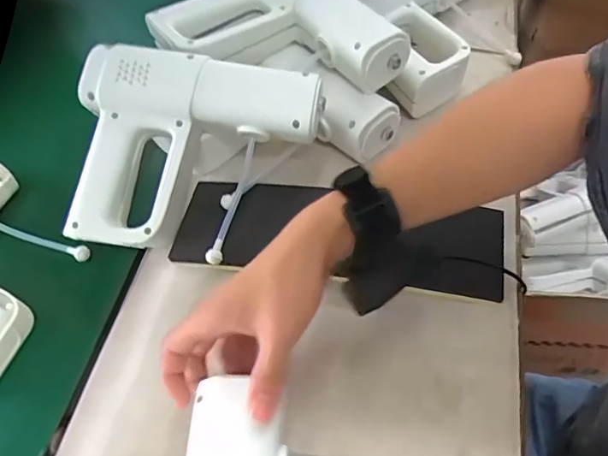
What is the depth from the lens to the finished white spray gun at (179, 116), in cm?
46.9
